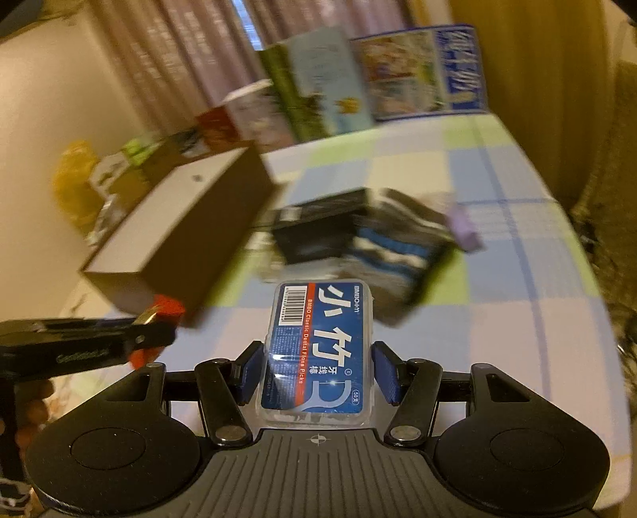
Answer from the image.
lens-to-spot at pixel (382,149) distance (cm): 56.3
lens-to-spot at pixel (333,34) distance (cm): 47.8
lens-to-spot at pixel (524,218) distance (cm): 32.9
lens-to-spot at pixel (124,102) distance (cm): 152.3
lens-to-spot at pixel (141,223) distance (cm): 54.4
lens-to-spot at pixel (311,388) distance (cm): 12.0
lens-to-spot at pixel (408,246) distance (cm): 31.4
